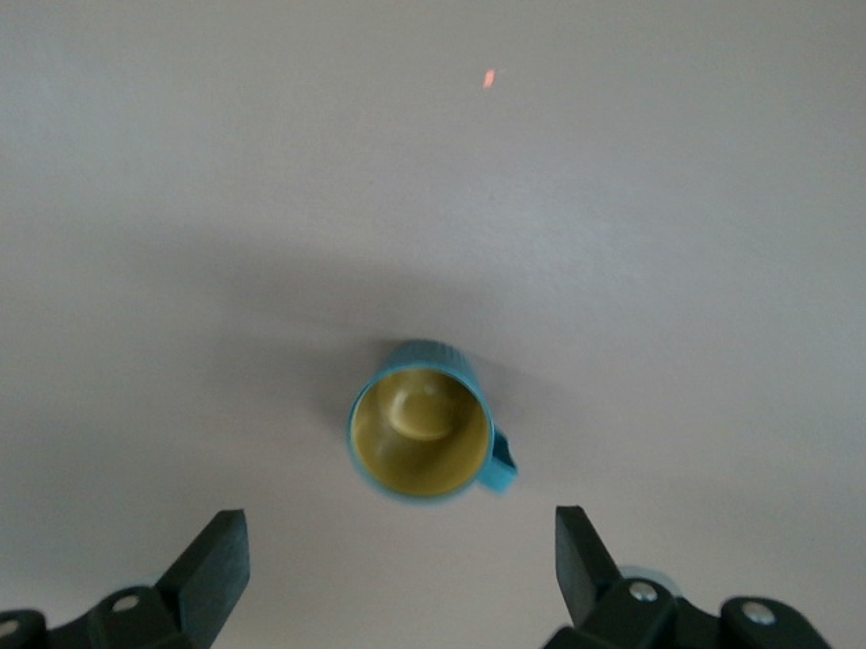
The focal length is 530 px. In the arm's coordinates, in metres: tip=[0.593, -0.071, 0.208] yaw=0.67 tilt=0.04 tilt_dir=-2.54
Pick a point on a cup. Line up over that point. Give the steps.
Cup: pixel (422, 436)
Going straight down, the gripper lands at: (429, 379)
Error right in the picture ≈ -0.005 m
Error up in the picture ≈ -0.040 m
Picture right, in the arm's axes = (cos(yaw), sin(yaw)) = (cos(0.67), sin(0.67)) = (0.784, 0.621)
Picture up, in the arm's axes = (-sin(yaw), cos(yaw)) = (-0.621, 0.784)
Move = error right × picture right + error up × picture up = -0.005 × (0.784, 0.621) + (-0.040) × (-0.621, 0.784) = (0.021, -0.034) m
Target = tip + move = (0.593, -0.071) + (0.021, -0.034) = (0.614, -0.105) m
Length of the move = √(0.021² + (-0.034)²) = 0.040 m
Already lined up (within 0.02 m)? 0.040 ≥ 0.02, so no
